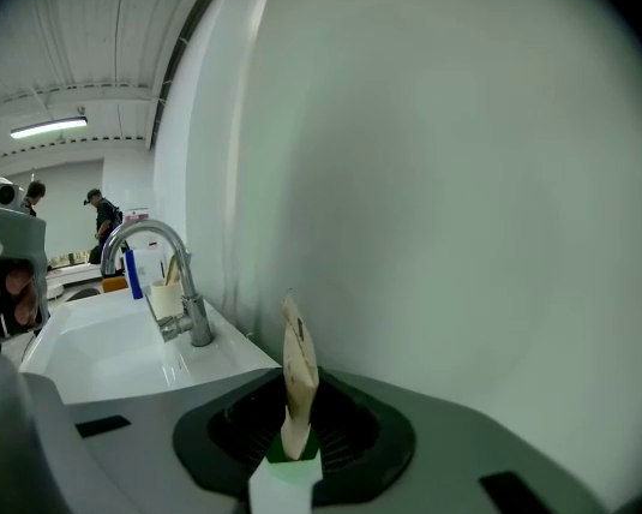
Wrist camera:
How far back from the lens is the point at <435, 304>? Reply in plain English.
I'd estimate 22.8 centimeters.

Please verify whether the lens is less than 79 centimeters from the point at <268, 193>. Reply YES or NO.
YES

what is distance of the point at <433, 156> to the camera
Reply in plain English.
21.6 centimeters.

At what distance from the camera does the point at <168, 376> appear? Reply in plain English.
Roughly 28.6 centimeters from the viewpoint.

Now find how far the point at <435, 304> is from the point at <433, 156>. Reply in plain English.
Somewhere around 19.8 centimeters.

Which has the lower depth value, the point at <407, 281> or the point at <341, 285>? Reply in plain English.
the point at <407, 281>

What's the distance from my viewpoint to the point at <423, 369>? Reply in plain English.
It's 23.4 centimeters away.

Next, the distance between the point at <423, 369> and the point at <341, 285>. Reply in plain English.
Around 19.3 centimeters.

